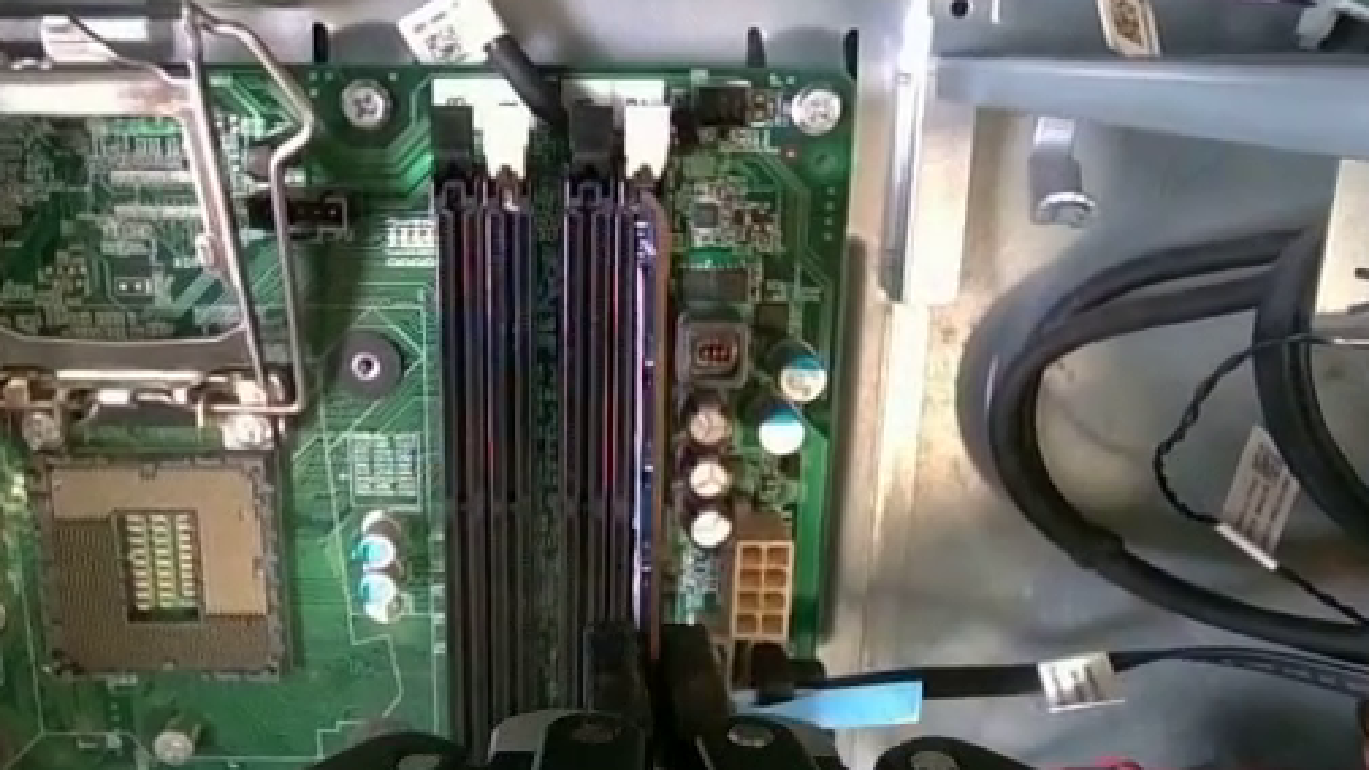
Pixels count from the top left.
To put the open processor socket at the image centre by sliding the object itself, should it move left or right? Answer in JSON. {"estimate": "right"}
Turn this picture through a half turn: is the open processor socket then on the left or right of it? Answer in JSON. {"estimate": "right"}
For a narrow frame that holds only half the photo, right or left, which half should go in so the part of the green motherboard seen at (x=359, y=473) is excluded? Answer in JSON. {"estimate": "right"}
